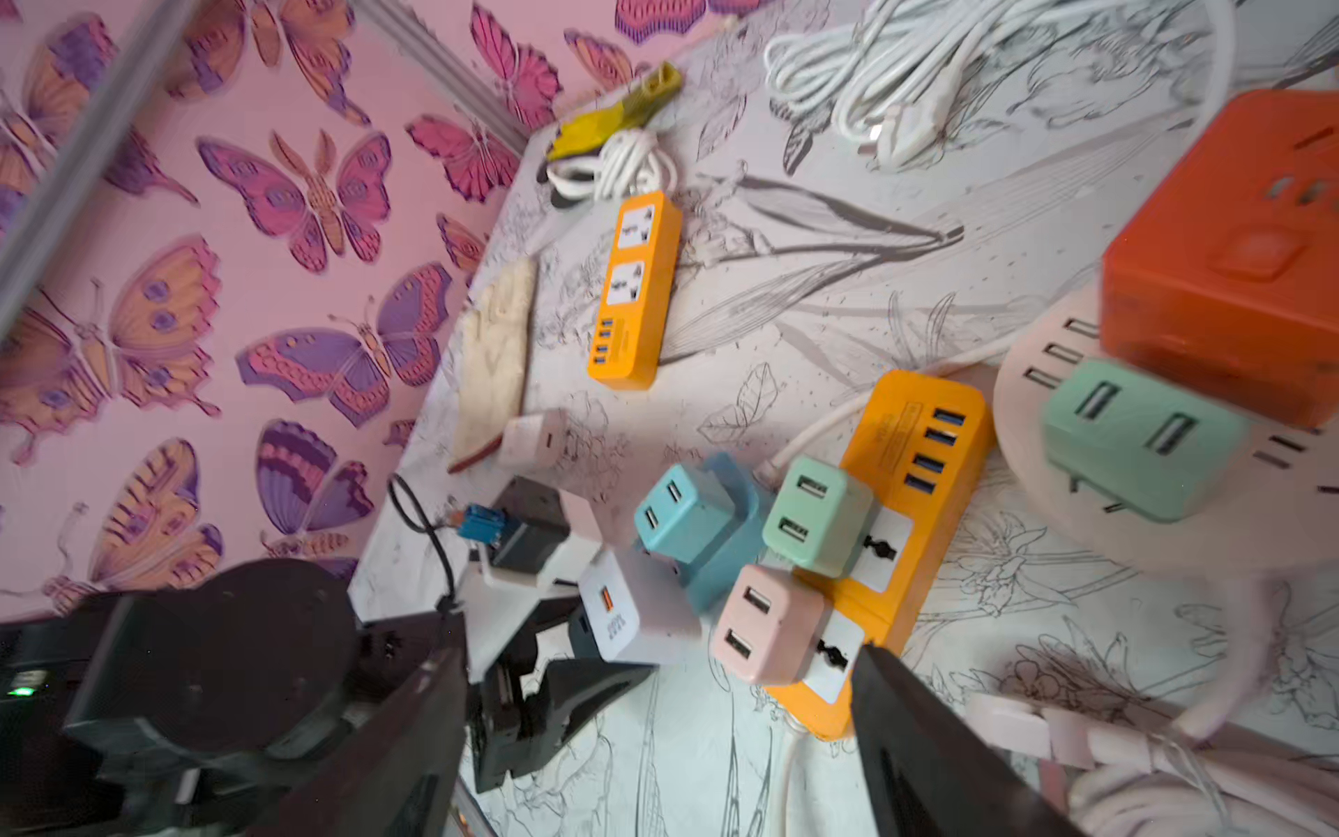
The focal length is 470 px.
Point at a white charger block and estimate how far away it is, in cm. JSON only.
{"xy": [644, 620], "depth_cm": 22.3}
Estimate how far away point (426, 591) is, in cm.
51.4
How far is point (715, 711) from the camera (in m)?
0.266
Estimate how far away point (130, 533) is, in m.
0.545
